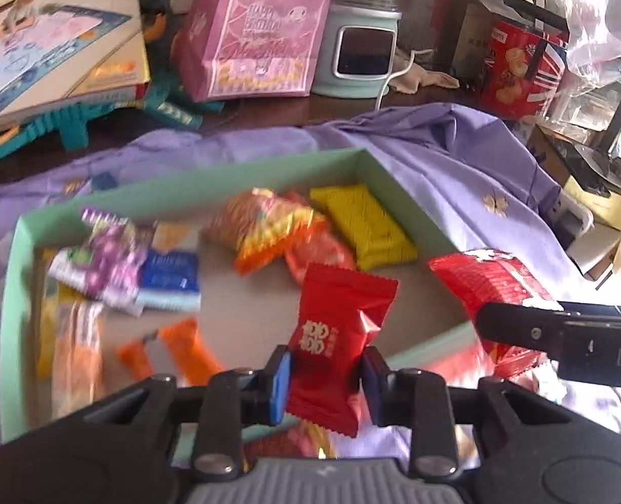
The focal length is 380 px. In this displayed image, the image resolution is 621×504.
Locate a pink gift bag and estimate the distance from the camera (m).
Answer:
[260,15], 0.447 m

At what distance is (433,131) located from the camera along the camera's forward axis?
0.574m

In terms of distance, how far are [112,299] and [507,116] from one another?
83.8cm

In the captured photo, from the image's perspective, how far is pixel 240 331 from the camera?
0.301m

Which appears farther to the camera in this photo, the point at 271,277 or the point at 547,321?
the point at 271,277

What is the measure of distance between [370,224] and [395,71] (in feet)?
1.551

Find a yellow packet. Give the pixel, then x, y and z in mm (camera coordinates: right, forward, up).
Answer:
(364, 233), at (52, 369, 19)

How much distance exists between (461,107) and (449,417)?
57.9 cm

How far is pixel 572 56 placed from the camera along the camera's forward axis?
51.1 cm

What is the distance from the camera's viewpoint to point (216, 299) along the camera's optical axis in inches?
12.57

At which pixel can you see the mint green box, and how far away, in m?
(16, 294), 0.248 m

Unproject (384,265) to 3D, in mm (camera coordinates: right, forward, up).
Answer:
(74, 370, -13)

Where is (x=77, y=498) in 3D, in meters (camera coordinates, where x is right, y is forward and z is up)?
(-0.039, 0.043, -0.040)

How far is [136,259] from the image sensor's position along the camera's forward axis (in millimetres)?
308

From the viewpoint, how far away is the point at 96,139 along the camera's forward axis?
0.466 m

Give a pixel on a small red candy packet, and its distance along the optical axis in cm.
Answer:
(338,339), 14.4 cm

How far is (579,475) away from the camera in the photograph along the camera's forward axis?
4.5cm

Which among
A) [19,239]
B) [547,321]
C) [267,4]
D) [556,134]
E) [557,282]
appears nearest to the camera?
[547,321]

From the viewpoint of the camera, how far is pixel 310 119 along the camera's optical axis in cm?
57.6

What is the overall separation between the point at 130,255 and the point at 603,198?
2.448 feet

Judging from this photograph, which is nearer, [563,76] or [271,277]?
[271,277]

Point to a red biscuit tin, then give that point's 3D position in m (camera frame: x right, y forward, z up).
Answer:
[523,66], at (0.458, 0.652, 0.410)
